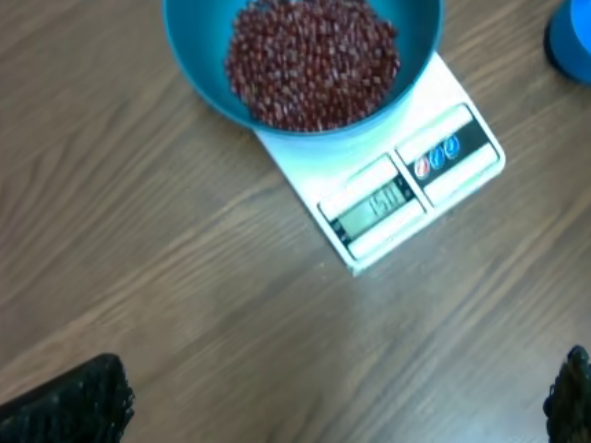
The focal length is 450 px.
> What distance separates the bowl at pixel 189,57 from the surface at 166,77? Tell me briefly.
Around 0.103 m, point to point.
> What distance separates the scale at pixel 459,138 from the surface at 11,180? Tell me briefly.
Around 0.358 m, point to point.
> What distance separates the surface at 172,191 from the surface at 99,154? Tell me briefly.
Around 0.067 m, point to point.
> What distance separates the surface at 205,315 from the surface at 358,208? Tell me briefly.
Around 0.147 m, point to point.
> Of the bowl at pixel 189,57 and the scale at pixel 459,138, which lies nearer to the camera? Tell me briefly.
That's the bowl.
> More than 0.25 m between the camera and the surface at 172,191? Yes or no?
Yes.
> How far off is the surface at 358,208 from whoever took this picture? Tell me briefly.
The camera is 0.341 m from the surface at 358,208.
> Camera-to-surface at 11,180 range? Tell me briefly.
It's about 0.384 m away.
